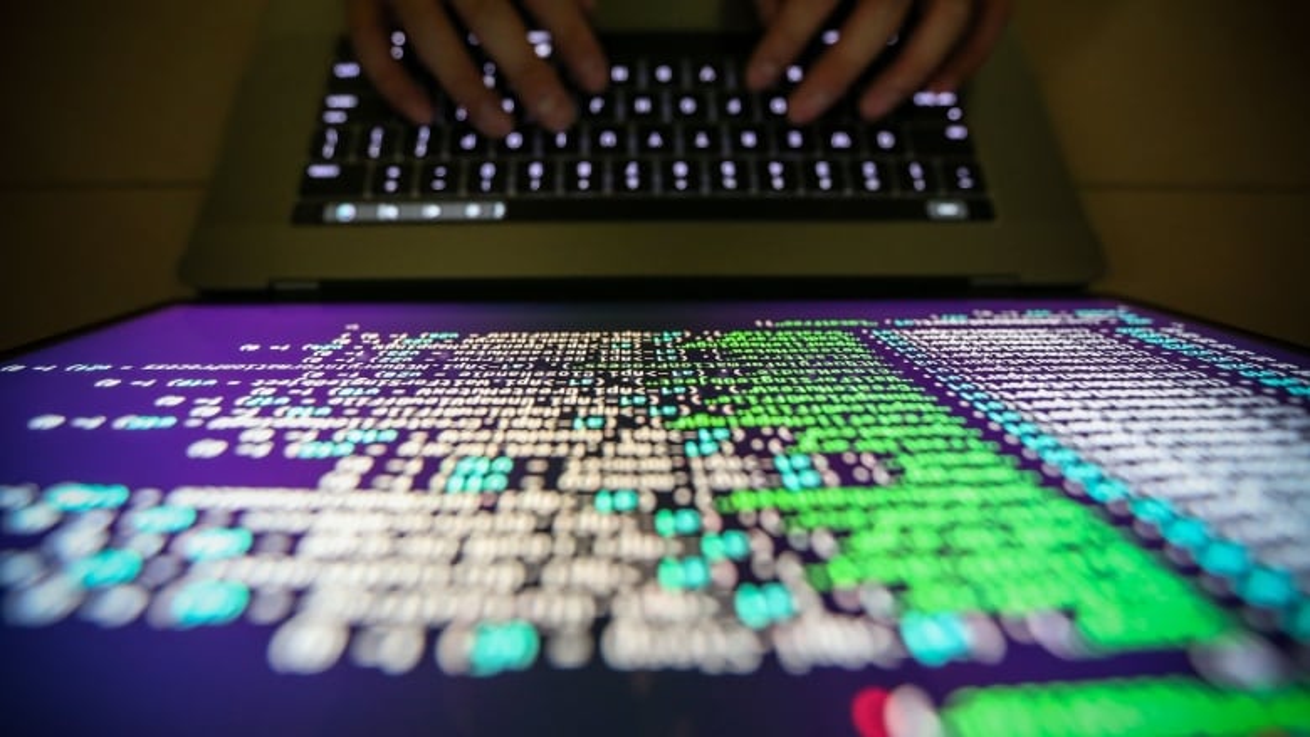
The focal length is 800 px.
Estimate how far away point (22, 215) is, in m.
0.338
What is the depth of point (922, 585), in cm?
17.0
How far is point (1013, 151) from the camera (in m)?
0.334
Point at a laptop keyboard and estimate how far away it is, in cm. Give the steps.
Pixel: (642, 148)
Opposite edges: (309, 148), (974, 158)
Apparent span = √((974 - 309)² + (158 - 148)²) = 665 px
Physical span ≈ 27.2 cm
Distance from the camera = focal length × physical span / apparent span = 800 × 27.2 / 665 = 32.7 cm
